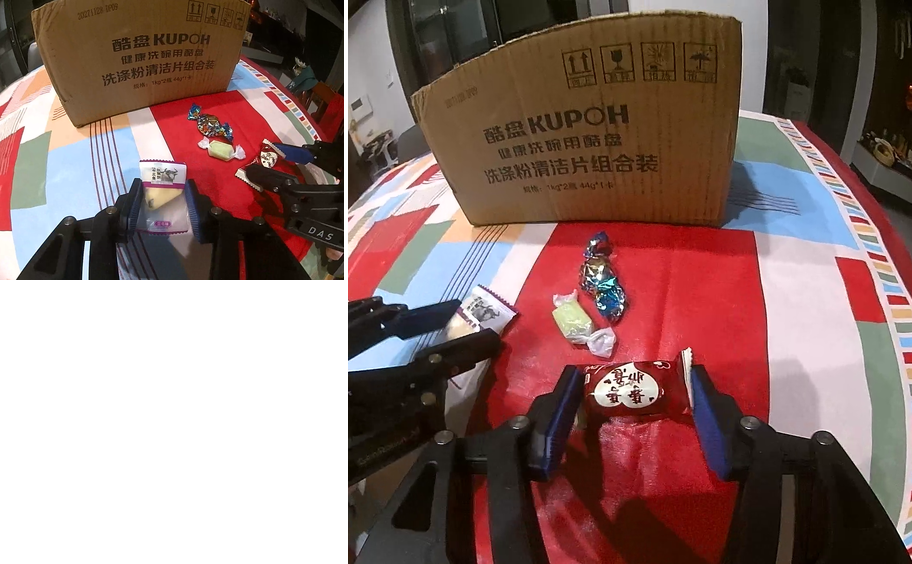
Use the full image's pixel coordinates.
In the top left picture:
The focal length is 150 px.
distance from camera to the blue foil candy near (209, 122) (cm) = 16
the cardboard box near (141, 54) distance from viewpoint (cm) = 12
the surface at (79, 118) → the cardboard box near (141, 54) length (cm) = 10
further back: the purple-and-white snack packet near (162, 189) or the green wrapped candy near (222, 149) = green wrapped candy
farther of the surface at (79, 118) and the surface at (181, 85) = surface at (181, 85)
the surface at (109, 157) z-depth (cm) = 14
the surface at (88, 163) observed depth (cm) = 13
